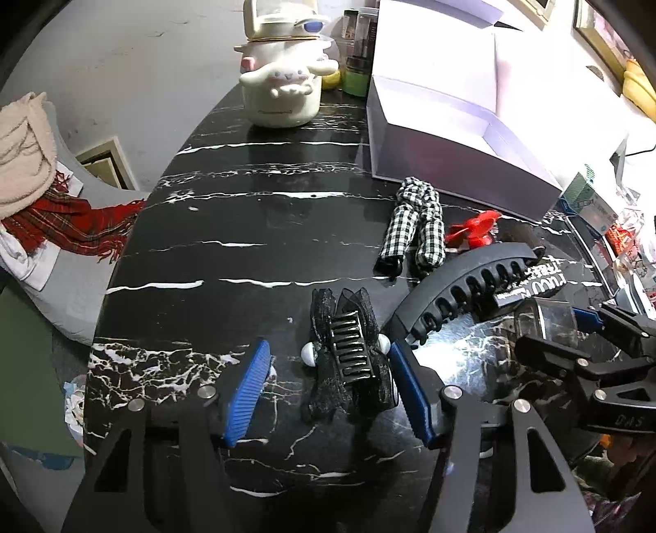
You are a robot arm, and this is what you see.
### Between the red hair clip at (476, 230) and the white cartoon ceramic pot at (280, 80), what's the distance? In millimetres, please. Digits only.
226

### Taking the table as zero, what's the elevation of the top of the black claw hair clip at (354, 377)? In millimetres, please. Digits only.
32

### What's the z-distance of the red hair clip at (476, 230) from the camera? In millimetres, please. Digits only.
164

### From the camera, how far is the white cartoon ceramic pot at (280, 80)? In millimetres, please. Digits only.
190

